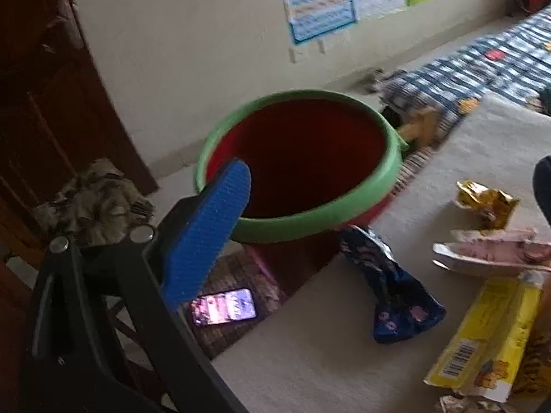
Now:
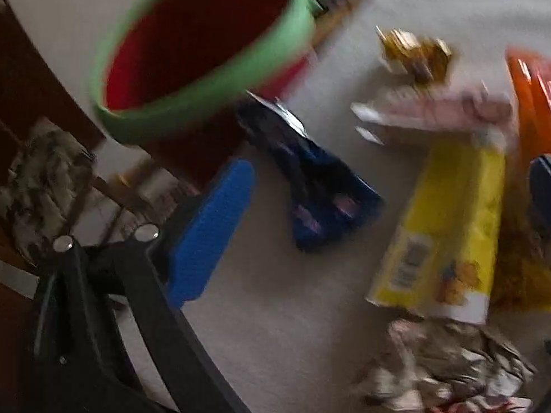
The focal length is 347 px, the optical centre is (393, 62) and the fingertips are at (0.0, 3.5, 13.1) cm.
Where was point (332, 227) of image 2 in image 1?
[404, 328]
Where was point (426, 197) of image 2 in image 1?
[478, 315]
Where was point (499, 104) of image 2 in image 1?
[544, 246]
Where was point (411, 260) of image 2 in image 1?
[461, 357]
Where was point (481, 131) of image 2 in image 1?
[527, 268]
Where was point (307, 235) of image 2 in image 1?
[386, 333]
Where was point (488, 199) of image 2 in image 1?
[523, 320]
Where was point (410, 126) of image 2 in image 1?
[473, 261]
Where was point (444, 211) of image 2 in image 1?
[489, 325]
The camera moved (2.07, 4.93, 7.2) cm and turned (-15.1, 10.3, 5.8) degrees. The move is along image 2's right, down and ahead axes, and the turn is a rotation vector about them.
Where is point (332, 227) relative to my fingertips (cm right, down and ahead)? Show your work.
Match in image 1: (404, 328)
Lens distortion: too large to triangulate
Depth by eye ~ 18.2 cm
Right of the camera ~ -3.6 cm
Down from the camera ~ 9.6 cm
Offset = (right, down, depth) - fingertips = (-3.6, 9.6, 18.2) - (0.0, 3.5, 13.1) = (-3.6, 6.1, 5.1) cm
If I closed now, would that point be between the fingertips? no
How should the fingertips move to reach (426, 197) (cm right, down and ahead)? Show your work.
Match in image 1: (478, 315)
Lens distortion: too large to triangulate
Depth by eye ~ 20.2 cm
Right of the camera ~ 2.0 cm
Down from the camera ~ 8.4 cm
Offset = (right, down, depth) - fingertips = (2.0, 8.4, 20.2) - (0.0, 3.5, 13.1) = (2.0, 4.9, 7.1) cm
If I closed now, would that point be between the fingertips? no
